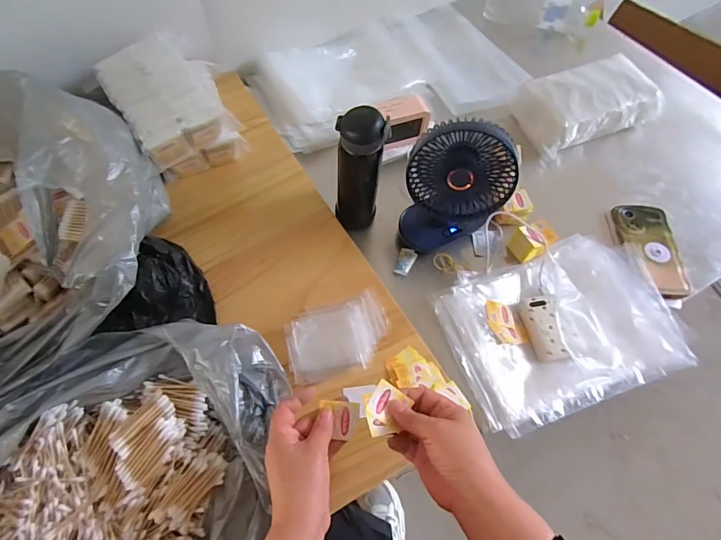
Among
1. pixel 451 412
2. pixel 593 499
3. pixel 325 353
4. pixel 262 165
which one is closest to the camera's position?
pixel 451 412

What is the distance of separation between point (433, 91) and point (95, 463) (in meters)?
0.837

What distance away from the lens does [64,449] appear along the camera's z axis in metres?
0.453

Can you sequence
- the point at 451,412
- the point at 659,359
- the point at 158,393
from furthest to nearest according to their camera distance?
the point at 659,359 → the point at 158,393 → the point at 451,412

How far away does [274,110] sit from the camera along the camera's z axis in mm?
784

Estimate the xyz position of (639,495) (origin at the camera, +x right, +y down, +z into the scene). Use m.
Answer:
(0.613, 0.500, 0.995)

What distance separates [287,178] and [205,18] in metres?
0.310

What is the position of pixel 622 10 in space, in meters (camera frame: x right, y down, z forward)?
(0.703, -0.706, 1.210)

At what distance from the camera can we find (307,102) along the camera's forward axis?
30.13 inches

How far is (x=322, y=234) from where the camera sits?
671 millimetres

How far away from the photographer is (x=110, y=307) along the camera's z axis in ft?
1.604

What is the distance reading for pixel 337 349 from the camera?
1.824 ft

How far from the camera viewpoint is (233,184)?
70.6 centimetres

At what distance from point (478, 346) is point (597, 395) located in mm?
168

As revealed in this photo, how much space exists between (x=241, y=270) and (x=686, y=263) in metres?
0.710

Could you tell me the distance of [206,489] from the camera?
44.7 centimetres

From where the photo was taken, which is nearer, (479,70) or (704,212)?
(704,212)

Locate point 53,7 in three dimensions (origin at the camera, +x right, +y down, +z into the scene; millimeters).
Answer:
(-463, -396, 591)

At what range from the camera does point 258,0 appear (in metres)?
0.756

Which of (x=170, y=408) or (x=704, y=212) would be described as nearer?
(x=170, y=408)

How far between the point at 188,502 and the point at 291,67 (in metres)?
0.755

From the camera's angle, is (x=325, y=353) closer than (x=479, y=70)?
Yes

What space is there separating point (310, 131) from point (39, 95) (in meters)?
0.412
